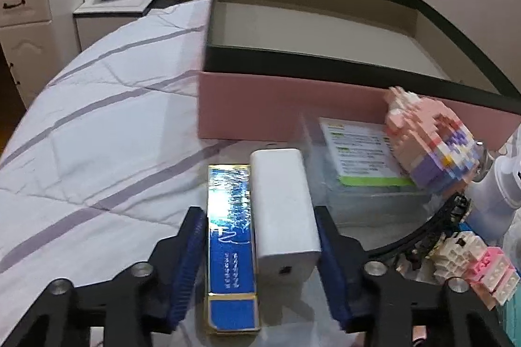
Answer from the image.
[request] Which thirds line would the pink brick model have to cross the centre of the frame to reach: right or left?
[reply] left
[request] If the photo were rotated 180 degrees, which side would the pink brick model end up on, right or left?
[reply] left
